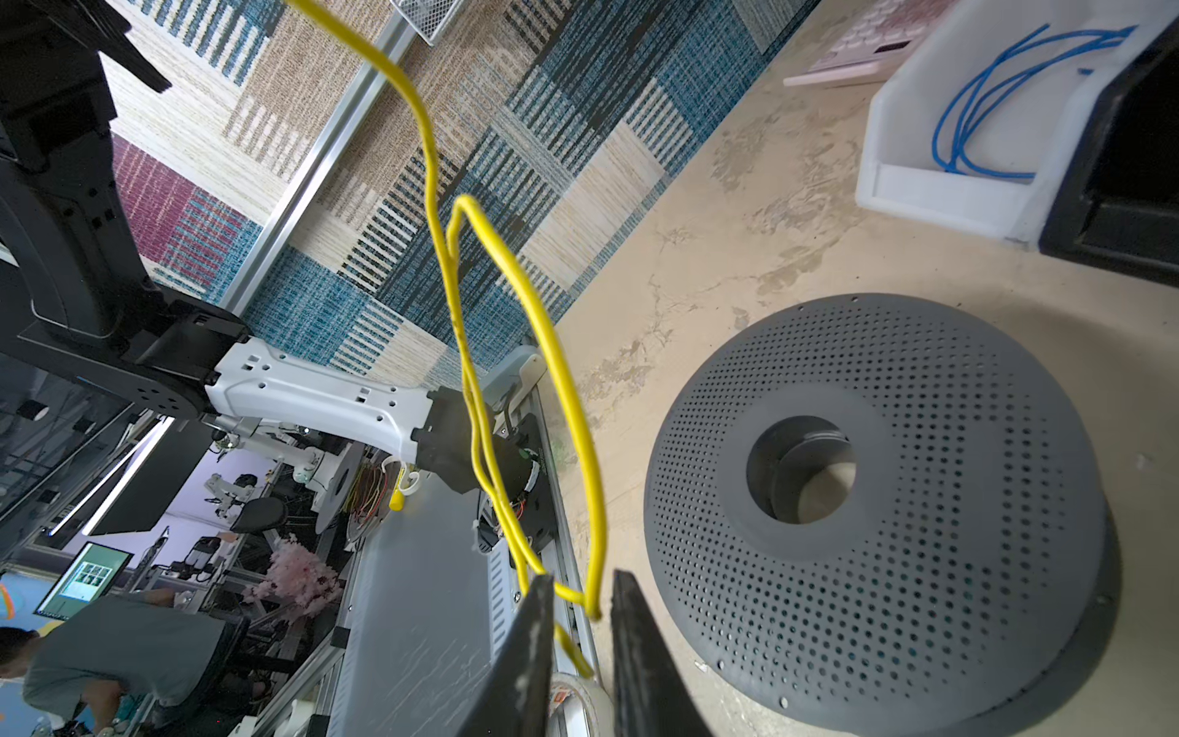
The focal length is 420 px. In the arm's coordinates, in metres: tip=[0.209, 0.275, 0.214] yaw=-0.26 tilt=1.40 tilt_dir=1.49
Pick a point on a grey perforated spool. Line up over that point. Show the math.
Grey perforated spool: pixel (894, 618)
Where the gripper would land: (831, 706)
Offset right in the image ≈ 0.034 m
Offset up in the image ≈ 0.019 m
Image right, in the arm's axes = (cos(yaw), sin(yaw)) = (cos(-0.26), sin(-0.26)) = (0.966, -0.257)
Image up, in the arm's axes = (-sin(yaw), cos(yaw)) = (0.257, 0.966)
Move = offset right · image right + offset up · image up = 0.034 · (0.966, -0.257) + 0.019 · (0.257, 0.966) = (0.038, 0.010) m
Target = tip + move = (0.209, 0.275) + (0.038, 0.010) = (0.247, 0.285) m
Distance to move = √(0.038² + 0.010²) = 0.039 m
Lined up before moving (within 0.02 m)? 0.039 ≥ 0.02, so no
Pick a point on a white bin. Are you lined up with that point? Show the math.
White bin: pixel (1029, 134)
Where the gripper would land: (831, 706)
Offset right in the image ≈ 0.227 m
Offset up in the image ≈ 0.250 m
Image right, in the arm's axes = (cos(yaw), sin(yaw)) = (cos(-0.26), sin(-0.26)) = (0.966, -0.257)
Image up, in the arm's axes = (-sin(yaw), cos(yaw)) = (0.257, 0.966)
Move = offset right · image right + offset up · image up = 0.227 · (0.966, -0.257) + 0.250 · (0.257, 0.966) = (0.284, 0.183) m
Target = tip + move = (0.209, 0.275) + (0.284, 0.183) = (0.493, 0.458) m
Distance to move = √(0.284² + 0.183²) = 0.338 m
Lined up (within 0.02 m)? 0.338 ≥ 0.02, so no
